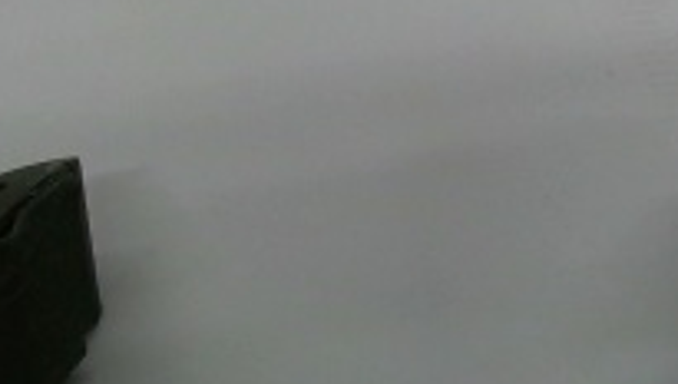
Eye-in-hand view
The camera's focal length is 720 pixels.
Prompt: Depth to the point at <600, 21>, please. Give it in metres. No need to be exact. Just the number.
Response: 0.13

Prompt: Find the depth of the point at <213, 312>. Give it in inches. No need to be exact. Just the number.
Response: 5

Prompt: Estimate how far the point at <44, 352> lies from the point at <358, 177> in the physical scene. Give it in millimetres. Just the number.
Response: 58

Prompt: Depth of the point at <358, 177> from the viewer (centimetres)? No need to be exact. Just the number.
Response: 12

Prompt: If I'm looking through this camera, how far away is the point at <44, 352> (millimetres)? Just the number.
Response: 82

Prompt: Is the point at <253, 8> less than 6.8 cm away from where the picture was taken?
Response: no

